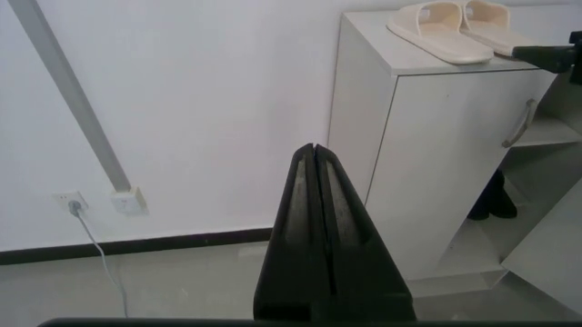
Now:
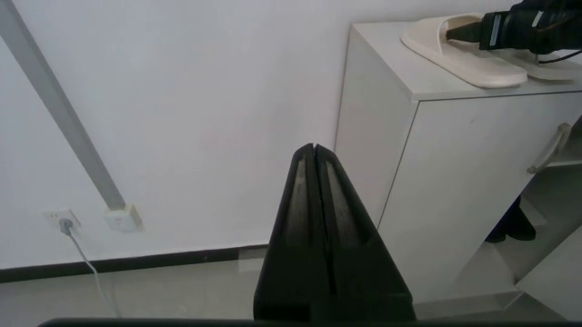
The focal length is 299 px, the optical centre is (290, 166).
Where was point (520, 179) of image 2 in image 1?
[496, 153]
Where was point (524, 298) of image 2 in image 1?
[509, 276]
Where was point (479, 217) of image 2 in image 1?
[461, 191]
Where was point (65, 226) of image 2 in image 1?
[73, 208]
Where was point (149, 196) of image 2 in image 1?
[154, 179]
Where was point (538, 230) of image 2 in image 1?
[520, 209]
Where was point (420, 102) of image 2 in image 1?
[399, 77]
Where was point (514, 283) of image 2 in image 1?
[499, 262]
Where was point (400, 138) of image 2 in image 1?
[383, 111]
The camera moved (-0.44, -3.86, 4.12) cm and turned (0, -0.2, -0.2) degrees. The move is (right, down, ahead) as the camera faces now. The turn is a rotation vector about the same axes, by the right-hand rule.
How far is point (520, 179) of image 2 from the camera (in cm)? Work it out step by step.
Same point in image 1: (496, 153)
Lens distortion: small
Without the rotation = (496, 153) rotated by (0, 0.2, 0.2) degrees = (498, 154)
Shift in y = 154 - 179 = -25 px
Pixels from centre = 154 - 166 = -12 px
Depth = (focal length · move down - pixels from centre · move ahead) / shift = (299 · (-3.86) - (-12) · 4.12) / (-25) = (-1154.14 - (-49.44)) / (-25) = -1104.7 / (-25) = 44.2 cm
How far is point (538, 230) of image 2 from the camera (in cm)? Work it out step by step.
Same point in image 1: (520, 209)
Lens distortion: small
Without the rotation = (520, 209) rotated by (0, 0.2, 0.2) degrees = (522, 210)
Shift in y = 210 - 230 = -20 px
Pixels from centre = 210 - 166 = 44 px
Depth = (focal length · move down - pixels from centre · move ahead) / shift = (299 · (-3.86) - 44 · 4.12) / (-20) = (-1154.14 - 181.28) / (-20) = -1335.42 / (-20) = 66.8 cm
